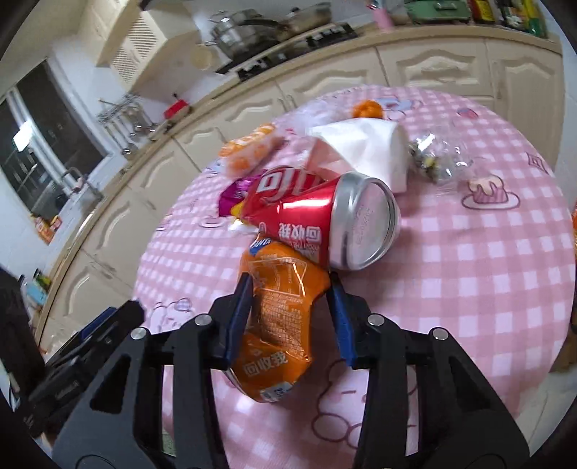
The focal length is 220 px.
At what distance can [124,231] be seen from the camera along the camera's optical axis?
3.089 ft

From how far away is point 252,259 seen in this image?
12.0 centimetres

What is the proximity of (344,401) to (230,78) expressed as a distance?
170.0cm

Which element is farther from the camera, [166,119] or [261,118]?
[166,119]

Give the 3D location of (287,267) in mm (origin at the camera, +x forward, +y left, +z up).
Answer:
(109, 1, -22)

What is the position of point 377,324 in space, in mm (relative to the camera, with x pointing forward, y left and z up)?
(74, -33, -39)

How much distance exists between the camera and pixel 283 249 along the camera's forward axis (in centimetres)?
11.5

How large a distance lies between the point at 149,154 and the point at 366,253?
1.35 metres

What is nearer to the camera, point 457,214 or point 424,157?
point 457,214

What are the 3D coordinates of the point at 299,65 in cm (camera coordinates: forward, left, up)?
(66.0, -3.4, 56.7)

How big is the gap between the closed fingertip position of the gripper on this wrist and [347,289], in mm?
38

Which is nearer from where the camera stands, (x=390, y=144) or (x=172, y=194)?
(x=390, y=144)

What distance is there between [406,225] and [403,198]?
0.092 feet

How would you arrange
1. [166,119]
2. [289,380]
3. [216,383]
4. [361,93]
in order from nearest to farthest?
1. [289,380]
2. [216,383]
3. [361,93]
4. [166,119]

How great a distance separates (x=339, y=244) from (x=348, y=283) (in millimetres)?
53

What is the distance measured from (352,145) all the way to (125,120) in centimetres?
198.1

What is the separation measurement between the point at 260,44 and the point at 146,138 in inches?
49.19

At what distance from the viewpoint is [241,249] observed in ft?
0.70

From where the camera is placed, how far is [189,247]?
0.26 meters

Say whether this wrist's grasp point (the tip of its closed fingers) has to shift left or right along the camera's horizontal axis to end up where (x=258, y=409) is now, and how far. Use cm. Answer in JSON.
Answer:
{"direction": "left", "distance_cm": 2.1}

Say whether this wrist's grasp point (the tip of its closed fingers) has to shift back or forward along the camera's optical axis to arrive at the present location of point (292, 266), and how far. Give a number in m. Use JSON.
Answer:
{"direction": "back", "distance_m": 0.021}

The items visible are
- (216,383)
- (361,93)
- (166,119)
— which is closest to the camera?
(216,383)

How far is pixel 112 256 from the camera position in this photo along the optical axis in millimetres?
880

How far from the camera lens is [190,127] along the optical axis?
3.561ft

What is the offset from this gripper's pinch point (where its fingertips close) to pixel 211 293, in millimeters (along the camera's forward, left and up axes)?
(63, 75, -30)

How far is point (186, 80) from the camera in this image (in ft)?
4.63

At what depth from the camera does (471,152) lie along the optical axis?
15.3 cm
